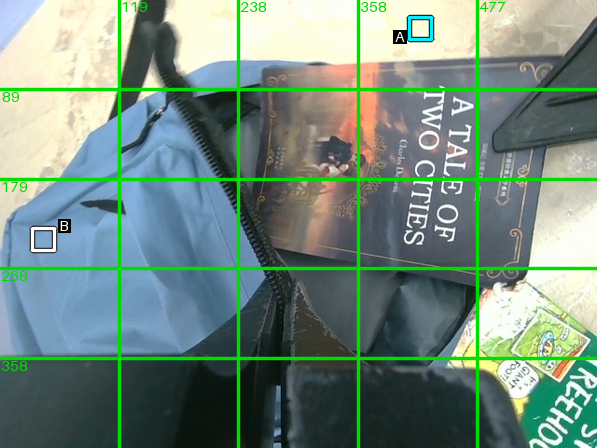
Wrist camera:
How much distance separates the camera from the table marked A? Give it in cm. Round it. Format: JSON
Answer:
{"result_cm": 32}
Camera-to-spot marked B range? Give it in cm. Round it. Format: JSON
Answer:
{"result_cm": 37}
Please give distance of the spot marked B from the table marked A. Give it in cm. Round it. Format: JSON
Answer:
{"result_cm": 42}
